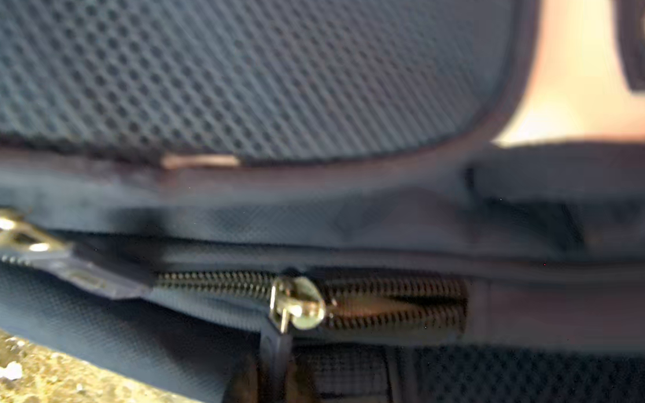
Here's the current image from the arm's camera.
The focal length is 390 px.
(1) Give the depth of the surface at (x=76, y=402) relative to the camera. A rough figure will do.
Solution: 20 centimeters
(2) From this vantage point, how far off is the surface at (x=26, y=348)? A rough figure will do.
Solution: 20 centimeters
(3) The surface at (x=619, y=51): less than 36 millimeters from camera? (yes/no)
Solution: no
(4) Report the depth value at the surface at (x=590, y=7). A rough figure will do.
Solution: 7 centimeters
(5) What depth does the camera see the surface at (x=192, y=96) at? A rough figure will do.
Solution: 5 centimeters
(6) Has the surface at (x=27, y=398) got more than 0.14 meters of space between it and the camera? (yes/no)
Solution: yes
